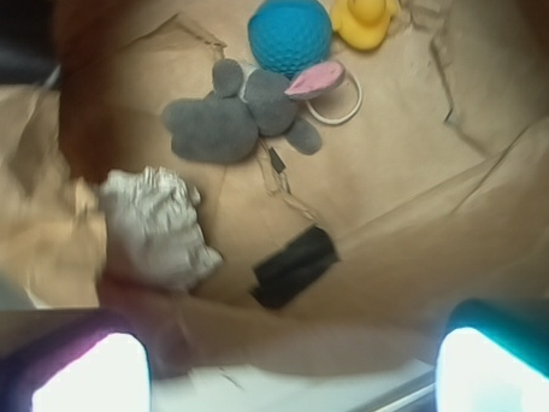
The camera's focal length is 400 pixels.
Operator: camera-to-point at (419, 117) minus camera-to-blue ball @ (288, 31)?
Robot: 3.0 cm
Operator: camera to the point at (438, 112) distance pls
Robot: 21.1 cm
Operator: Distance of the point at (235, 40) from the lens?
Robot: 21.2 cm
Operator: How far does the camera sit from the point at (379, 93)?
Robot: 21.1 cm
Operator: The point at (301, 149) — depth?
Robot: 21.7 cm
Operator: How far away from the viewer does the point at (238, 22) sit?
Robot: 21.0 cm
